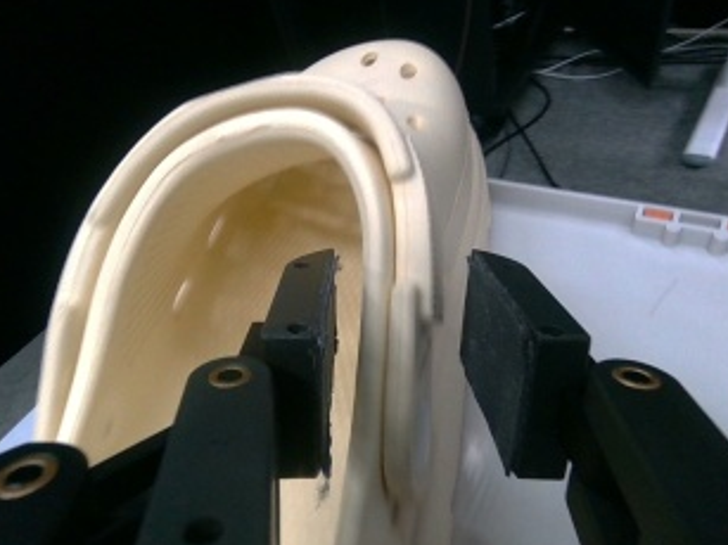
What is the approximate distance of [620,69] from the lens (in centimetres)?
167.9

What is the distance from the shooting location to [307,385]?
7.7 cm

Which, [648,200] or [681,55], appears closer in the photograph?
[648,200]

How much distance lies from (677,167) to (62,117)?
57.36 inches

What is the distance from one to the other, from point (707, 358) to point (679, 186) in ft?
4.399

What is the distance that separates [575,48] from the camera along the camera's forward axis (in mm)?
1792

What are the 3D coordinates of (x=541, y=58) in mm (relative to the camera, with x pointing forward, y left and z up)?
(1795, -614, 744)

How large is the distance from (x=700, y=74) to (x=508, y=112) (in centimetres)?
57.4

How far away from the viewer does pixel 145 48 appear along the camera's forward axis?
116.6cm

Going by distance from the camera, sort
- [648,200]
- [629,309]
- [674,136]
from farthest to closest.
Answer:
[674,136]
[648,200]
[629,309]

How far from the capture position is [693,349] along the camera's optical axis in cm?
16.2

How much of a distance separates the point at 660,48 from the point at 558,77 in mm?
396

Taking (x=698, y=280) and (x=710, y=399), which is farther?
(x=698, y=280)

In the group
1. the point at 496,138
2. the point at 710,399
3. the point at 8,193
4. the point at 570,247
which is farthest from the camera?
the point at 496,138

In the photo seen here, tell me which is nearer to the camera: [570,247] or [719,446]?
[719,446]

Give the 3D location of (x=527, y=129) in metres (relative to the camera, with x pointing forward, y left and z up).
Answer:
(1.583, -0.497, 0.438)

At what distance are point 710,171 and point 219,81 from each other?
1271 mm

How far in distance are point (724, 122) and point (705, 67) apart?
341 millimetres

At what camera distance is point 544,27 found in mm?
1713

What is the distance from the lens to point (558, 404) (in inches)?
3.01

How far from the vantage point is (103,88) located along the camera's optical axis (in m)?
1.106

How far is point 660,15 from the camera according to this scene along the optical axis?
51.25 inches

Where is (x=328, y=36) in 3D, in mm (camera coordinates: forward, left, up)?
(1351, 95, 622)
